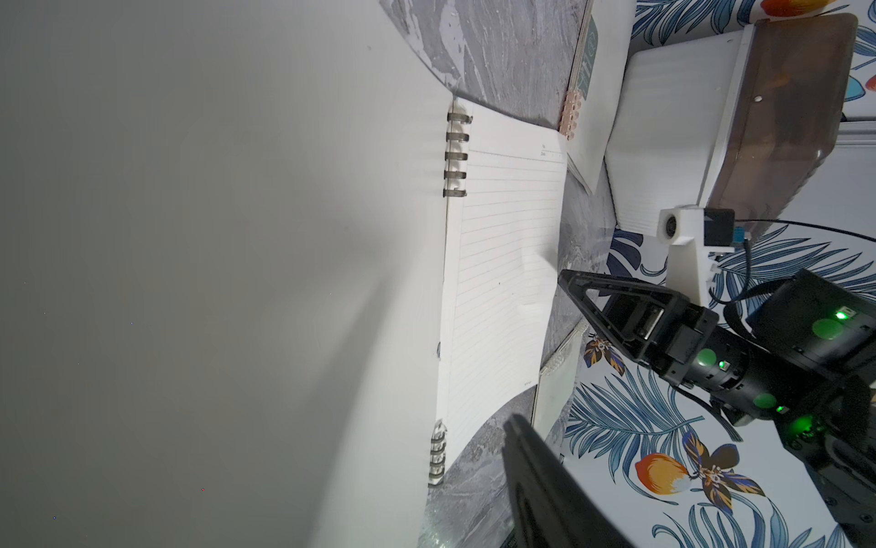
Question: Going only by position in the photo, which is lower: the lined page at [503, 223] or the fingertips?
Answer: the fingertips

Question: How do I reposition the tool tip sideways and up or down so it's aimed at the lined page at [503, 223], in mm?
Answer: right 58 mm, up 1 mm

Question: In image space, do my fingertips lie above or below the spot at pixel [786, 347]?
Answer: below

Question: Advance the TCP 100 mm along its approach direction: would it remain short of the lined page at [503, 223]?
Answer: yes

